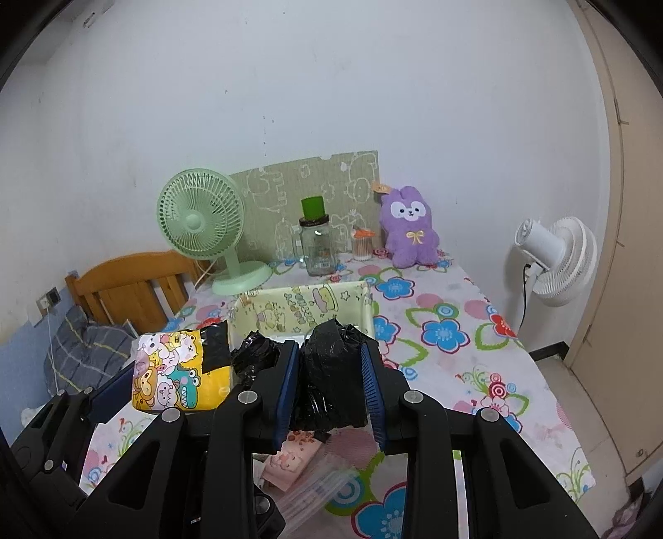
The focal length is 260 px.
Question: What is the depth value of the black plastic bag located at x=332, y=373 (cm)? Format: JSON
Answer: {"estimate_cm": 11.2}

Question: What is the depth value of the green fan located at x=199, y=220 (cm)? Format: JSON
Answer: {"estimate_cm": 47.6}

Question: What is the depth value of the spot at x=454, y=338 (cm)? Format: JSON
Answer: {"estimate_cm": 36.6}

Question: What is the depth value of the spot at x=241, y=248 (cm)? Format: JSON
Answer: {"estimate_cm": 76.1}

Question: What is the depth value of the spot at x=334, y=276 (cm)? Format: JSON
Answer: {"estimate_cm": 62.2}

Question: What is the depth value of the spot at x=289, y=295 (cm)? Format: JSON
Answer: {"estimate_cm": 38.4}

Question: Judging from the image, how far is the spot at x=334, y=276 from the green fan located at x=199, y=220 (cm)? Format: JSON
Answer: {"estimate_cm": 34.0}

